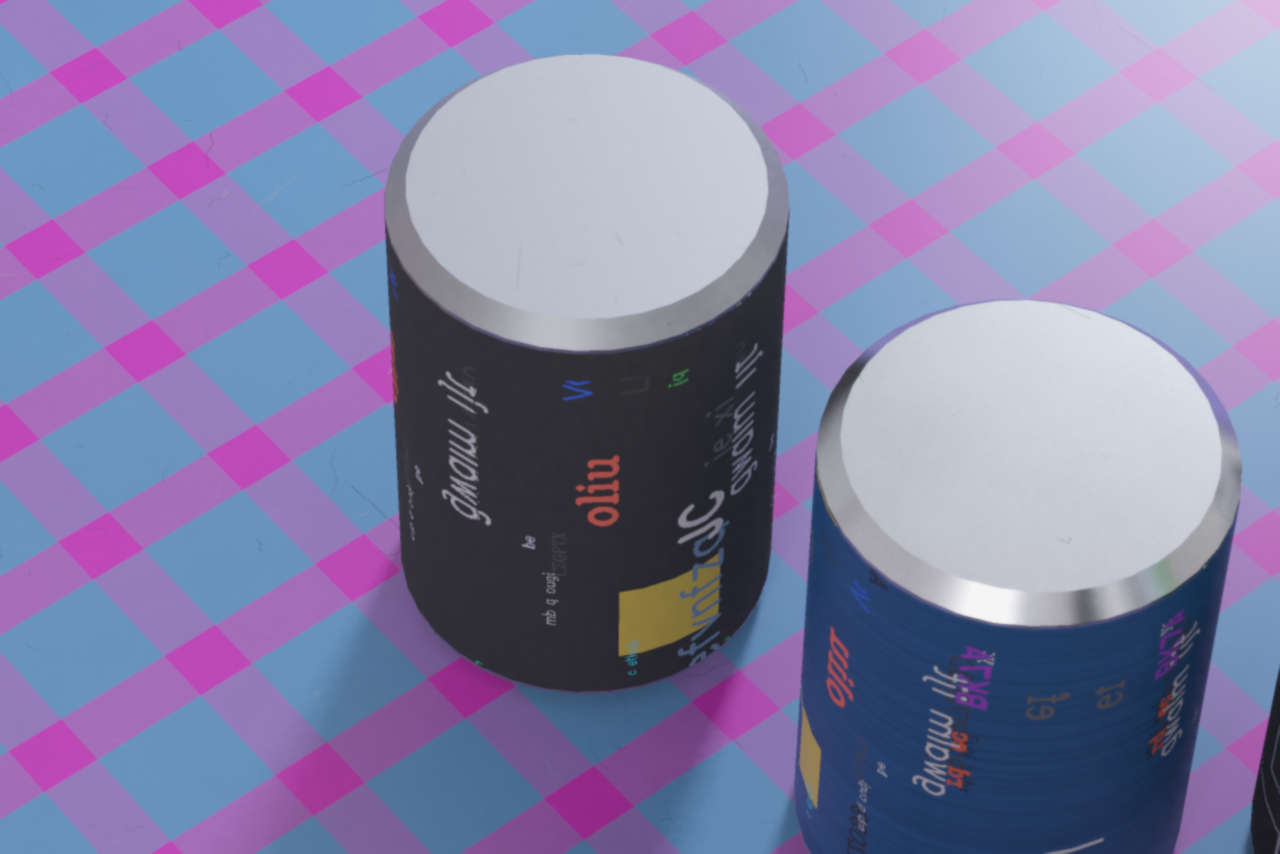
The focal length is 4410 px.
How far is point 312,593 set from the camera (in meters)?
0.880

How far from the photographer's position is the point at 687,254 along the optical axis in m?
0.791

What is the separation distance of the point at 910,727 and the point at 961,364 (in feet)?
0.211

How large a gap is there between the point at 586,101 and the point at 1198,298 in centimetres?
17.7

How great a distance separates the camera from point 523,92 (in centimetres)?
81.7

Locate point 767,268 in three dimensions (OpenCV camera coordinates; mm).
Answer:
(23, -29, 795)

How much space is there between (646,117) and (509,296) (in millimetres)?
51

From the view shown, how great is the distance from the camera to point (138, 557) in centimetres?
88.5

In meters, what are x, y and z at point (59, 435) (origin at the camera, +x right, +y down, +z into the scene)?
(-0.119, 0.002, 0.906)

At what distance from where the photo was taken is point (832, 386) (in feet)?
3.007

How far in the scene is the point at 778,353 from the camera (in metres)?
0.825

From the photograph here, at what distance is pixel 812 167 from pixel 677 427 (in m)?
0.166

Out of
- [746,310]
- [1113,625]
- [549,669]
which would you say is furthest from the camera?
[549,669]

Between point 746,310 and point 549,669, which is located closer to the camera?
point 746,310

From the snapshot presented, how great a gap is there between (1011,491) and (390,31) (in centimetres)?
27.4

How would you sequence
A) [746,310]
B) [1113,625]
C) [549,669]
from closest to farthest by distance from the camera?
1. [1113,625]
2. [746,310]
3. [549,669]

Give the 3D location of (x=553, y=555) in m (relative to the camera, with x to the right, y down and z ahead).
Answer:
(-0.016, 0.024, 0.827)

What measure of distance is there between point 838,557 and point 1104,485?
0.047 metres

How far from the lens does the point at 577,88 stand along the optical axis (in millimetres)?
818

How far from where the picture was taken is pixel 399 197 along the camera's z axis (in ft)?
2.628

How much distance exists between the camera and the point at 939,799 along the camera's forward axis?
0.786m

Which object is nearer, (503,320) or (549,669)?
(503,320)

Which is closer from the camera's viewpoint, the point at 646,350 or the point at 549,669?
the point at 646,350
